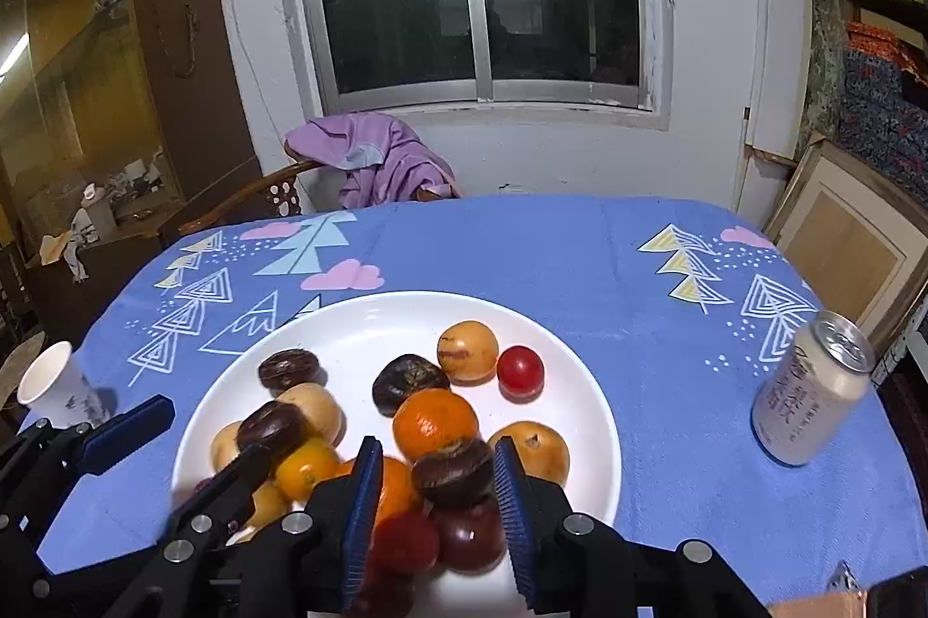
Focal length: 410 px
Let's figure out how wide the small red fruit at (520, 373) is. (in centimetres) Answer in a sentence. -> Width-wise, the small red fruit at (520, 373) comes in at 3.0 centimetres.
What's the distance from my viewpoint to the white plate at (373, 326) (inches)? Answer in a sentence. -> The white plate at (373, 326) sits 11.7 inches from the camera.
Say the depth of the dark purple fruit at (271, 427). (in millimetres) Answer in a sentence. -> Seen from the camera, the dark purple fruit at (271, 427) lies at a depth of 190 millimetres.
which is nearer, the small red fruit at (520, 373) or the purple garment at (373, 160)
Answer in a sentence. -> In the comparison between the small red fruit at (520, 373) and the purple garment at (373, 160), the closer to the camera is the small red fruit.
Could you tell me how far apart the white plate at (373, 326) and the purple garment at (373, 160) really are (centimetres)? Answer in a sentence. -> The direct distance between the white plate at (373, 326) and the purple garment at (373, 160) works out to 76.2 centimetres.
